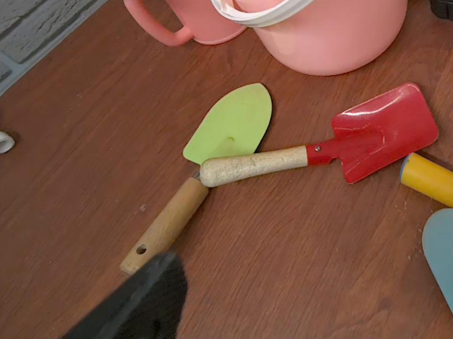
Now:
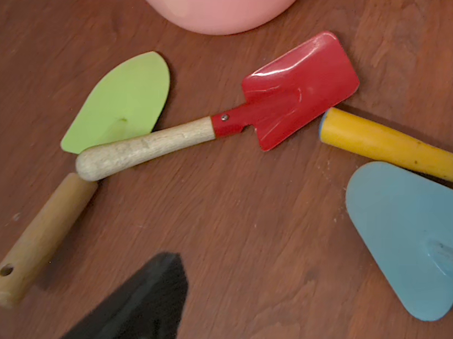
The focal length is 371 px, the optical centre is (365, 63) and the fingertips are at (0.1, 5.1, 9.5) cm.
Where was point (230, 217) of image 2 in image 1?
[315, 238]
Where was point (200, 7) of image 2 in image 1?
[302, 50]
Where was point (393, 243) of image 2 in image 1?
out of view
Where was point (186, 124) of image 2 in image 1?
[285, 150]
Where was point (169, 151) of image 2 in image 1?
[269, 172]
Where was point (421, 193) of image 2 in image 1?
out of view
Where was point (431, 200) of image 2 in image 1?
out of view
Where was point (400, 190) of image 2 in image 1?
out of view
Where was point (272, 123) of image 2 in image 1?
[357, 159]
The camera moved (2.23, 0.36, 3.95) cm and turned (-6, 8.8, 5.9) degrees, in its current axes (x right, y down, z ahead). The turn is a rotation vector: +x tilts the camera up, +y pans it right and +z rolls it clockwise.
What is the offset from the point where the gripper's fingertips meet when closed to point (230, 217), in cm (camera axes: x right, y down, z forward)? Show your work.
In image 1: (315, 238)
Lens distortion: small
With the camera's turn undone = (315, 238) rotated by (6, -8.8, -5.9) degrees = (275, 204)
Shift in x = 275 − 230 = 45 px
Pixels from centre = 275 − 365 = -90 px
Depth = (focal length × move right − pixels from centre × move ahead) / shift = (371 × 2.23 − (-90) × 3.95) / 45 = (827.33 − (-355.5)) / 45 = 1182.83 / 45 = 26.3 cm
Right of the camera ≈ -9.5 cm
Down from the camera ≈ 10.1 cm
Offset = (right, down, depth) − fingertips = (-9.5, 10.1, 26.3) − (0.1, 5.1, 9.5) = (-9.6, 5.0, 16.8) cm
Would the fingertips close on that exact spot? no
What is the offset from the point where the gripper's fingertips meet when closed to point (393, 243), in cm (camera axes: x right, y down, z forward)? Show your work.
In image 1: out of view, so can't triangulate
Depth by eye ≈ 23.8 cm
Right of the camera ≈ 1.8 cm
Down from the camera ≈ 10.8 cm
Offset = (right, down, depth) − fingertips = (1.8, 10.8, 23.8) − (0.1, 5.1, 9.5) = (1.7, 5.7, 14.3) cm
Would the fingertips close on that exact spot? no
